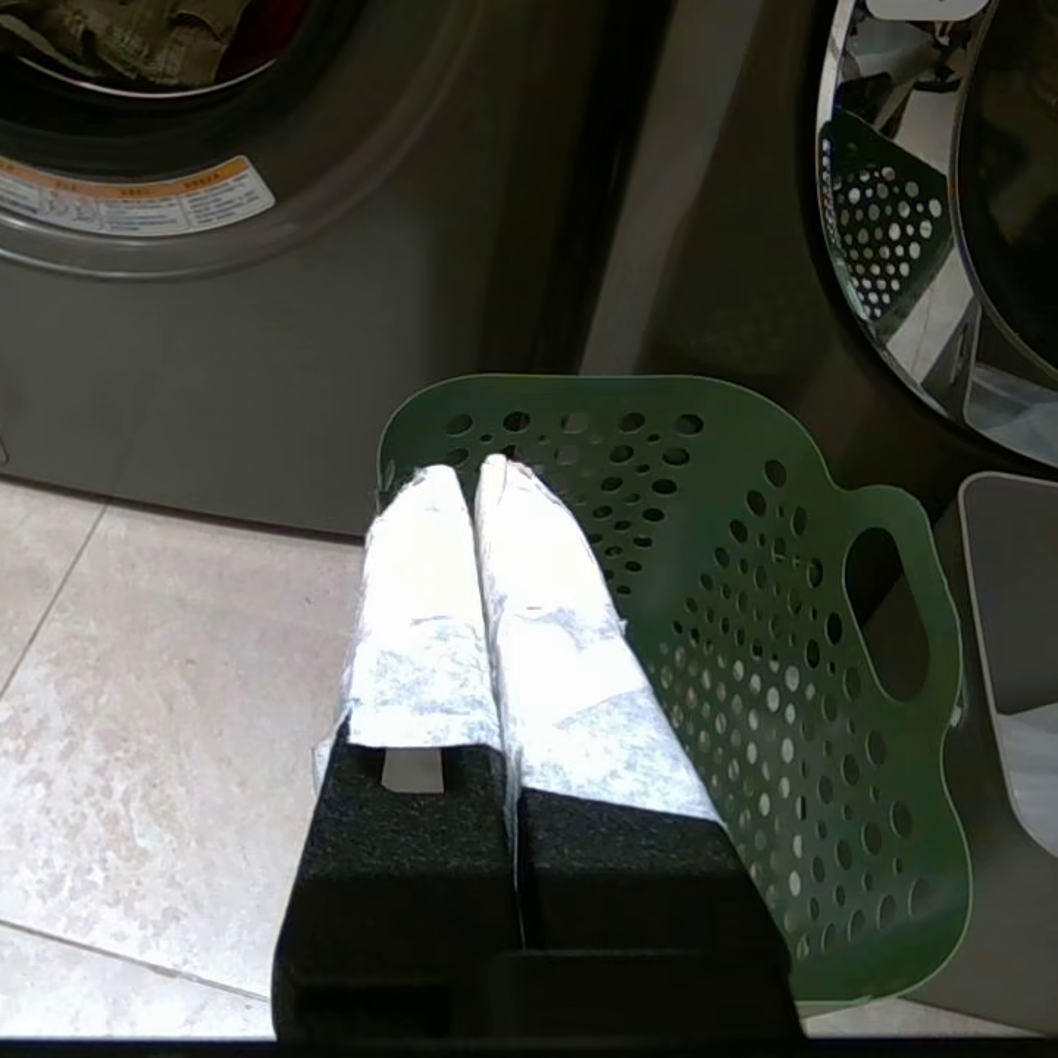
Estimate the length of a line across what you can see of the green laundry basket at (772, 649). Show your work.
Physical span ≈ 37.3 cm
Edge pixels: (545, 376), (969, 886)
Apparent span = √((969 - 545)² + (886 - 376)²) = 663 px
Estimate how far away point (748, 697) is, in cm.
70.0
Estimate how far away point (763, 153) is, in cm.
52.0
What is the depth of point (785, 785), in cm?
64.6
